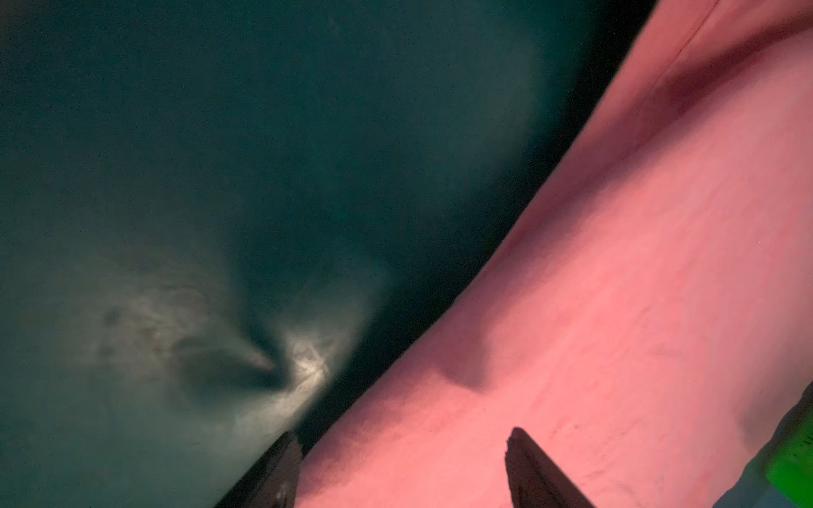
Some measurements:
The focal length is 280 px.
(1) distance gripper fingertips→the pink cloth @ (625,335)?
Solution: 0.153 meters
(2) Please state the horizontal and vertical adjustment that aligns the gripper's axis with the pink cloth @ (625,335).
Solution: right 0.134 meters; down 0.021 meters
